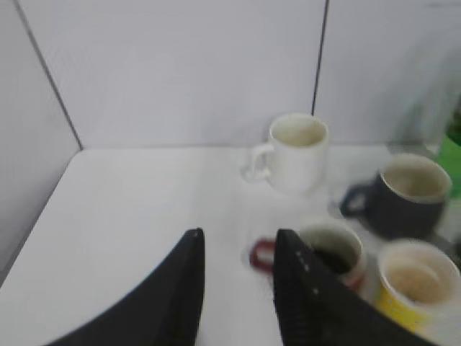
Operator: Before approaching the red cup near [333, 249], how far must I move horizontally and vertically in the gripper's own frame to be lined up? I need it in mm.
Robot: right by 108 mm, down by 155 mm
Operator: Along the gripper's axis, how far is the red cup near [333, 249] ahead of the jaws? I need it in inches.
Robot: approx. 9.1 in
